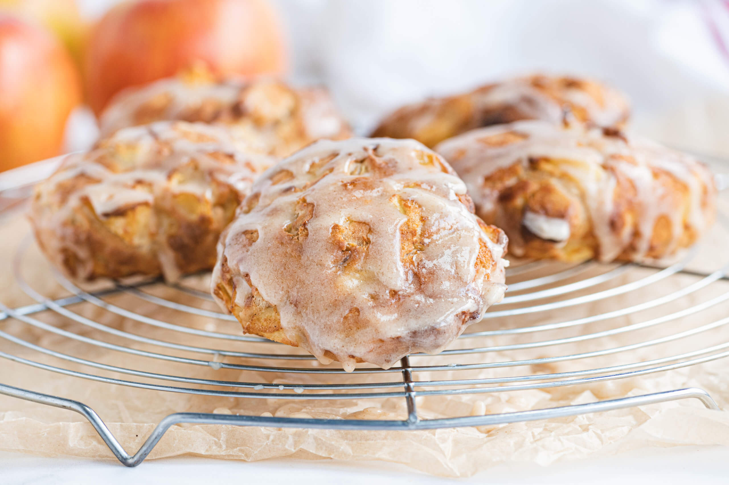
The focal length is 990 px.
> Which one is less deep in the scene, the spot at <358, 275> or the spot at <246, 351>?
the spot at <358, 275>
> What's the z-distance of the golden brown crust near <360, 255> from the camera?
11.5 inches
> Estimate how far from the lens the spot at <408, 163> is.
12.4 inches
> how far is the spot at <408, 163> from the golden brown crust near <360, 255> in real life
1.6 inches
